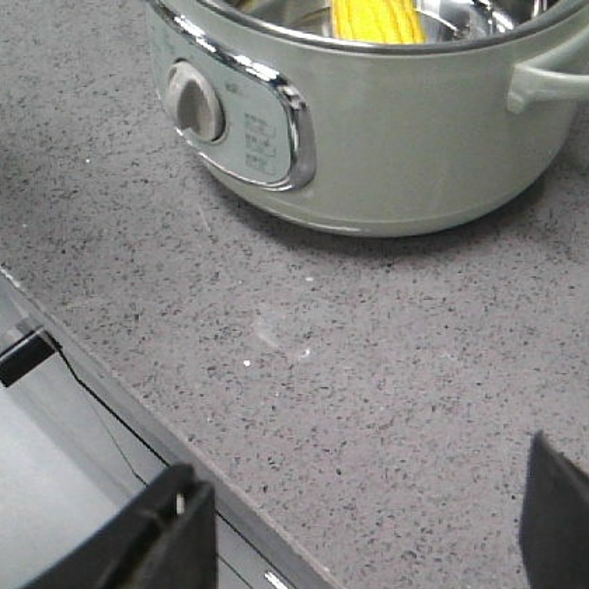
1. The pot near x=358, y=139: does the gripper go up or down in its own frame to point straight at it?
Shift up.
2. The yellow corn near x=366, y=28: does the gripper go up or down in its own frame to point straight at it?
The gripper should go up.
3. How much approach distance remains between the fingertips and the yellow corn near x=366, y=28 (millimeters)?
Around 305 mm to go.
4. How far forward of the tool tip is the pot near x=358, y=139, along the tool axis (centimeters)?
Approx. 23.3 cm.
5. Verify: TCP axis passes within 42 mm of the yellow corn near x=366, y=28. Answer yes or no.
No
